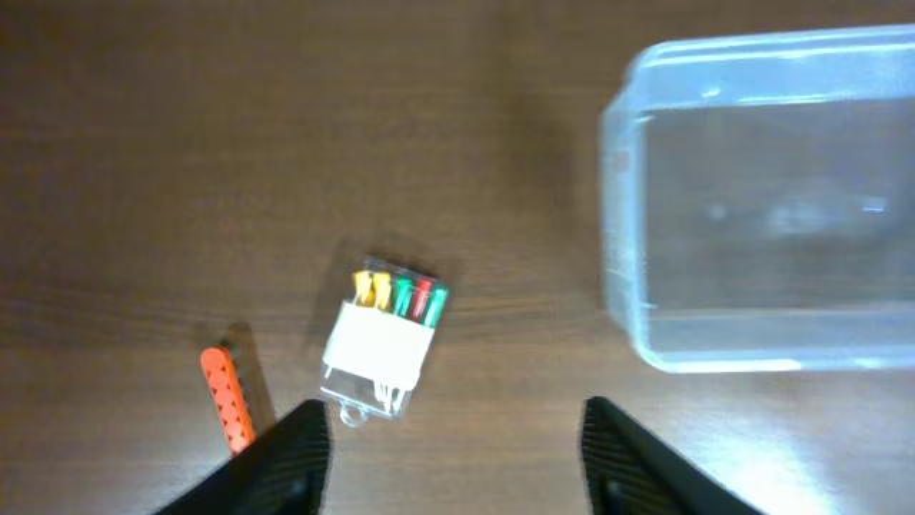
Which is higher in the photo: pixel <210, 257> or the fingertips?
Pixel <210, 257> is higher in the photo.
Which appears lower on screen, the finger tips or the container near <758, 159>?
In the picture, the finger tips appear lower than the container near <758, 159>.
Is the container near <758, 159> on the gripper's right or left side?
Right, judging by the image.
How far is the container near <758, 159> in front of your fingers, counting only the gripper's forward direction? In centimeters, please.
27.8 cm.
